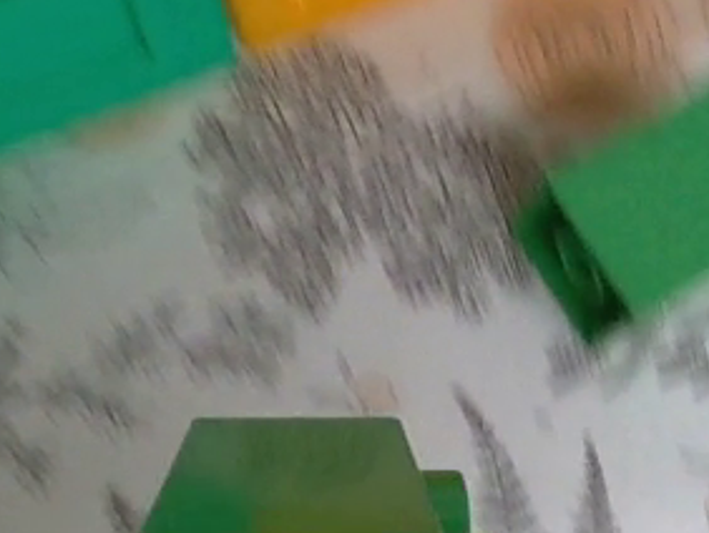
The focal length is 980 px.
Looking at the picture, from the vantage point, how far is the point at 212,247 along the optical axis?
0.668ft

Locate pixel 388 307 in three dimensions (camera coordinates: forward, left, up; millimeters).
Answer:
(202, -7, -9)

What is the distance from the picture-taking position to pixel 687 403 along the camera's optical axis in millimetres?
200

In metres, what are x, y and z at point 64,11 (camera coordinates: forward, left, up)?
(0.169, 0.050, 0.043)

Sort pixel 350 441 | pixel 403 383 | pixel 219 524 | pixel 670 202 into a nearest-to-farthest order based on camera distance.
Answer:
1. pixel 219 524
2. pixel 350 441
3. pixel 670 202
4. pixel 403 383

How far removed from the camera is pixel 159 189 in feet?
0.68

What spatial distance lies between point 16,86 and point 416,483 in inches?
4.94

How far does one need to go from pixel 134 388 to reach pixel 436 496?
116 millimetres

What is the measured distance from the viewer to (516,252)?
207 millimetres

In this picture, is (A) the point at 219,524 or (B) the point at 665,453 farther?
(B) the point at 665,453

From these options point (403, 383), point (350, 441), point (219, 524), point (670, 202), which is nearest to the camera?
point (219, 524)

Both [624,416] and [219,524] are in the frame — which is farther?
[624,416]

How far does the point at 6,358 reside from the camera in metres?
0.20

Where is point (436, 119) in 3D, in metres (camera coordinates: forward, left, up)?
(0.214, -0.017, 0.031)

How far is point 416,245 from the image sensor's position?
20.6 cm

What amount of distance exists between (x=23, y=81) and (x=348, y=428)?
10.8 centimetres

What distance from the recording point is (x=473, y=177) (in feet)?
0.69

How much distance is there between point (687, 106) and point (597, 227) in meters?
0.03

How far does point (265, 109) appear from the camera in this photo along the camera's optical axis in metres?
0.21

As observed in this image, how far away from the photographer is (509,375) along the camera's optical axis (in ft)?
0.66

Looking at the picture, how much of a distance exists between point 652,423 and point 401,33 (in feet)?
0.32
